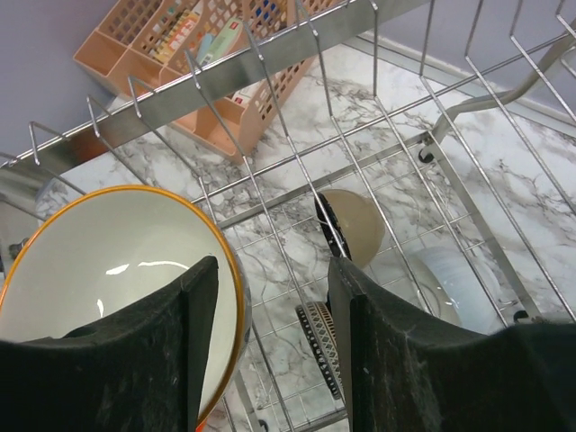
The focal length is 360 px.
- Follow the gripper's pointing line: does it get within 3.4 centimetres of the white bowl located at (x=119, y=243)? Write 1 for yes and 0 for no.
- 0
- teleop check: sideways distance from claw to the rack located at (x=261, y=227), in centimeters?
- 3.3 centimetres left.
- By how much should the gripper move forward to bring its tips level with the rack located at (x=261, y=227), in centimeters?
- 26.0 centimetres.
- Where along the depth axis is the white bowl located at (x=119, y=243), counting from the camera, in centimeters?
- 17.5 centimetres.
